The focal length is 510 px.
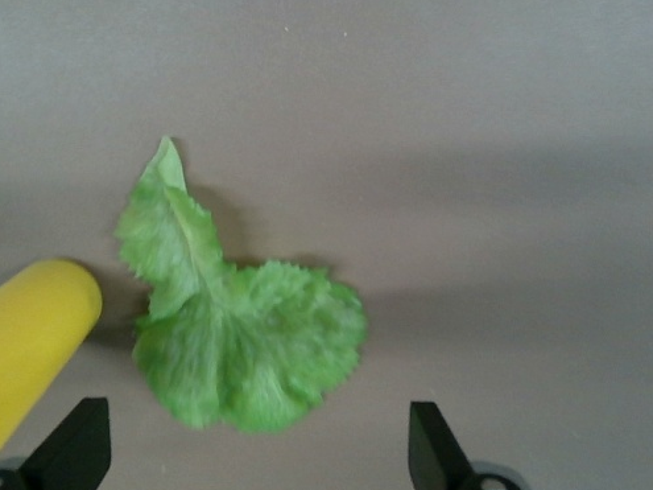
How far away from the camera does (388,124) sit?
25.6 centimetres

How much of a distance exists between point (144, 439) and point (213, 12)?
0.797ft

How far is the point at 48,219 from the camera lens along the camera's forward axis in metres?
0.261

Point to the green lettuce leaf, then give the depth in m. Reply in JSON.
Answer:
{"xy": [242, 337], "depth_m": 0.273}

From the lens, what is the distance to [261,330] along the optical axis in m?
0.274

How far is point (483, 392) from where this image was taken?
30.4cm

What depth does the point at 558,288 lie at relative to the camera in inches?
11.32

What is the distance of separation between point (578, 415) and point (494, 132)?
7.00 inches

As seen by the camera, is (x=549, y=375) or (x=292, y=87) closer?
(x=292, y=87)

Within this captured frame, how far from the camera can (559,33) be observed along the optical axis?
24.8 cm

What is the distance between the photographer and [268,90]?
0.248m

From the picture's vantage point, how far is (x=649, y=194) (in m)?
0.274

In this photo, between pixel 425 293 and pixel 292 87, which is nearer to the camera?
pixel 292 87

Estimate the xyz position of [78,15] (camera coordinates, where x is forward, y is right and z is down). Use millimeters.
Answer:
(233, -119, -110)

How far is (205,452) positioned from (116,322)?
0.316ft

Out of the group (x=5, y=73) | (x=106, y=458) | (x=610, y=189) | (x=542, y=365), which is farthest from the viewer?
(x=542, y=365)

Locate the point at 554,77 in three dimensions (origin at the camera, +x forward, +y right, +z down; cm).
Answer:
(25.4, 11.2, -8.3)

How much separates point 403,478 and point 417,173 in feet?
0.617
